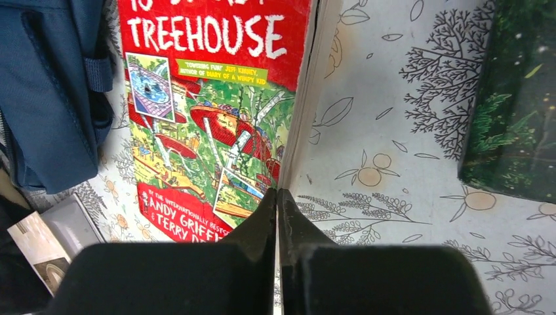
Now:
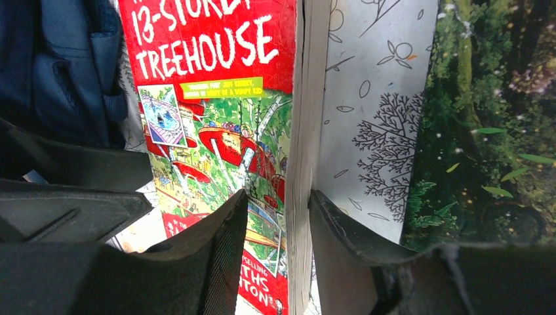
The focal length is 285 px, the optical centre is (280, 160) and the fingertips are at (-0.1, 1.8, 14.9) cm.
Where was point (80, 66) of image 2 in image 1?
[56, 20]
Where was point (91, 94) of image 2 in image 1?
[69, 52]
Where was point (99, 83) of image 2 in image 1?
[79, 42]
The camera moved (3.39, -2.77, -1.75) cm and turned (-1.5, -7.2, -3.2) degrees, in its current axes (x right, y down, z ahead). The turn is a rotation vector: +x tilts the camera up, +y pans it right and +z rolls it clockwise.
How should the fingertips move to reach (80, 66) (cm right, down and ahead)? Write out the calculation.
Same point in image 1: (56, 20)
Lens distortion: small
With the camera's turn undone = (56, 20) rotated by (1.5, 7.2, 3.2) degrees = (114, 12)
Disparity in y = 12 − 66 = -54 px
Pixels from centre = 12 − 160 = -148 px
Depth = (focal length × move down − pixels from centre × move ahead) / disparity = (285 × (-2.77) − (-148) × (-1.75)) / (-54) = (-789.45 − 259) / (-54) = -1048.45 / (-54) = 19.4 cm
Right of the camera ≈ -13.8 cm
Down from the camera ≈ -6.5 cm
Offset = (right, down, depth) − fingertips = (-13.8, -6.5, 19.4) − (-0.1, 1.8, 14.9) = (-13.7, -8.3, 4.5) cm
Between the fingers? no
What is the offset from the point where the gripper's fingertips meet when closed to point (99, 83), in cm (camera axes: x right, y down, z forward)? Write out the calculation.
Same point in image 1: (79, 42)
Lens distortion: small
With the camera's turn undone = (79, 42) rotated by (1.5, 7.2, 3.2) degrees = (133, 33)
Disparity in y = 33 − 83 = -50 px
Pixels from centre = 33 − 160 = -127 px
Depth = (focal length × move down − pixels from centre × move ahead) / disparity = (285 × (-2.77) − (-127) × (-1.75)) / (-50) = (-789.45 − 222.25) / (-50) = -1011.7 / (-50) = 20.2 cm
Right of the camera ≈ -13.0 cm
Down from the camera ≈ -5.5 cm
Offset = (right, down, depth) − fingertips = (-13.0, -5.5, 20.2) − (-0.1, 1.8, 14.9) = (-12.9, -7.3, 5.3) cm
Between the fingers? no
